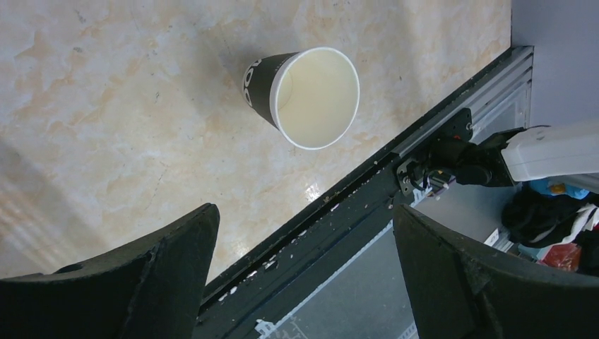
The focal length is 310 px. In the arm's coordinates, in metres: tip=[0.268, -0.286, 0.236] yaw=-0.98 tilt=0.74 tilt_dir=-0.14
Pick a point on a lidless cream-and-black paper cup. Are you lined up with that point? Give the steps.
Lidless cream-and-black paper cup: at (304, 95)
Going straight down, the gripper lands at: (197, 128)
Error right in the picture ≈ 0.114 m
Error up in the picture ≈ 0.030 m
Picture right, in the arm's axes = (cos(yaw), sin(yaw)) = (cos(-0.98), sin(-0.98)) = (0.557, -0.830)
Picture up, in the arm's axes = (-sin(yaw), cos(yaw)) = (0.830, 0.557)
Move = error right × picture right + error up × picture up = 0.114 × (0.557, -0.830) + 0.030 × (0.830, 0.557) = (0.088, -0.078) m
Target = tip + move = (0.268, -0.286) + (0.088, -0.078) = (0.356, -0.364) m
Length of the move = √(0.088² + (-0.078)²) = 0.118 m
Lined up (within 0.02 m)? 0.118 ≥ 0.02, so no
